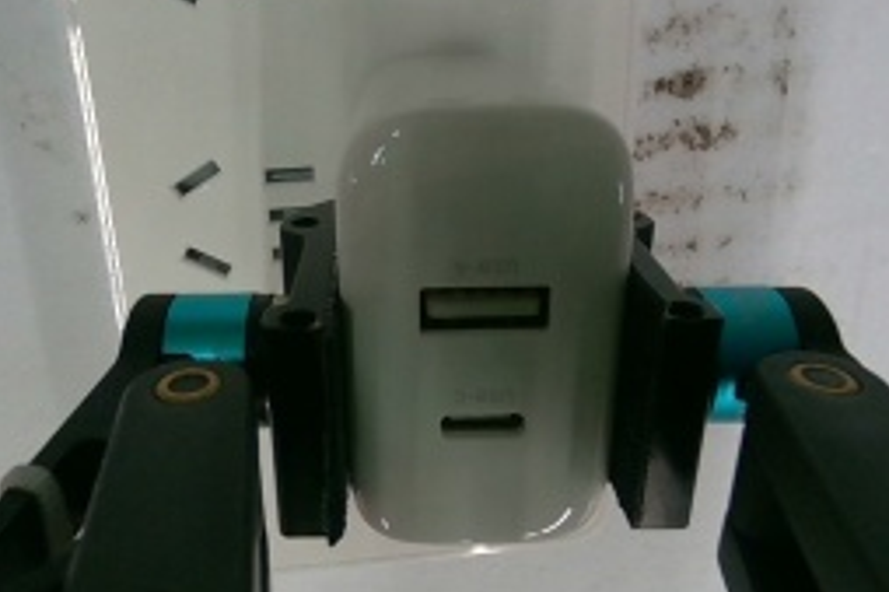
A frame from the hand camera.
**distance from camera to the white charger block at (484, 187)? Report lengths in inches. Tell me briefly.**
In this image, the depth of the white charger block at (484, 187) is roughly 3.2 inches.

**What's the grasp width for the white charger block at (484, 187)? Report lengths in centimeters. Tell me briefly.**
Edge to edge, the white charger block at (484, 187) spans 3.1 centimeters.

